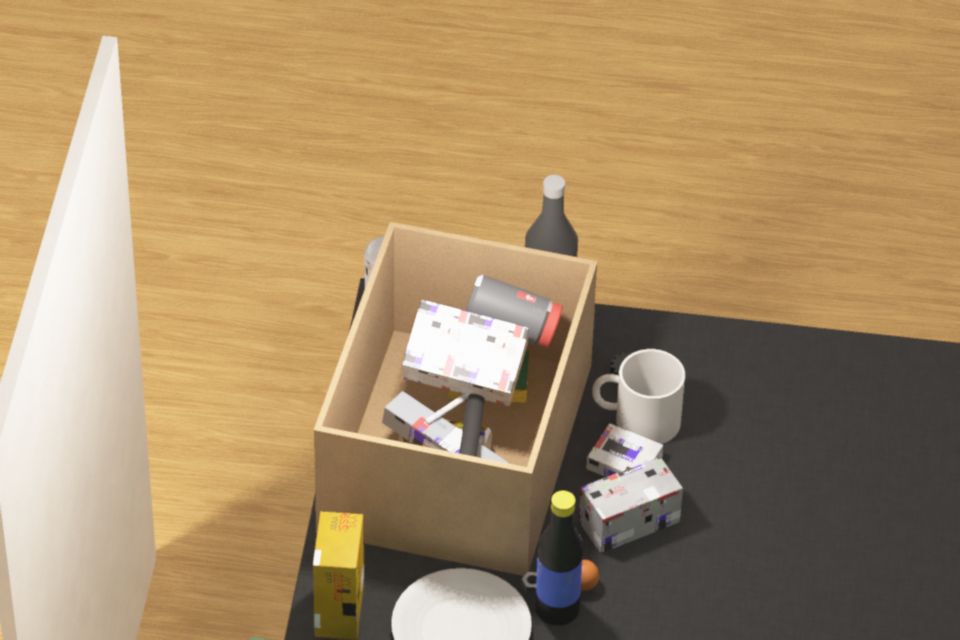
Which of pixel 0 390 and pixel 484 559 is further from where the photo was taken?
pixel 484 559

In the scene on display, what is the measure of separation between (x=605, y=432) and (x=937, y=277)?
1.431 m

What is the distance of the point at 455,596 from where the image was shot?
497.2cm

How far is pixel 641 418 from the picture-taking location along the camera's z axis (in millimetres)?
5127

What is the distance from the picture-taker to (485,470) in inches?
191.38

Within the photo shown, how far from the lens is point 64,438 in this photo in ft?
16.514

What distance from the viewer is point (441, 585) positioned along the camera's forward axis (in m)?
4.975

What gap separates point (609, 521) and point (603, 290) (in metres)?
1.426

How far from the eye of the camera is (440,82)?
6.723m

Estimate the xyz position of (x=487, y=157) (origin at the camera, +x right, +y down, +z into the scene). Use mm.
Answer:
(14, -294, 6593)

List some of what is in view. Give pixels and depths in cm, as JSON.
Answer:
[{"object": "box", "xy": [338, 575], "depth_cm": 482.5}]

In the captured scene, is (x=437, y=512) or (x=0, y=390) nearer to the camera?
(x=0, y=390)

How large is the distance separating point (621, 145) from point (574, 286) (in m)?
1.508

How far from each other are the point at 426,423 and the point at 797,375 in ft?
1.885

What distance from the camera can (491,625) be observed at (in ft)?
16.210

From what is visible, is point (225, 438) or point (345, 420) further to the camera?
point (225, 438)

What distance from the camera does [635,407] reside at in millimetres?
5116

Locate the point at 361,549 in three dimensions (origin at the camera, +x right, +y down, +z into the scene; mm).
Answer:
(-159, 308, 4892)
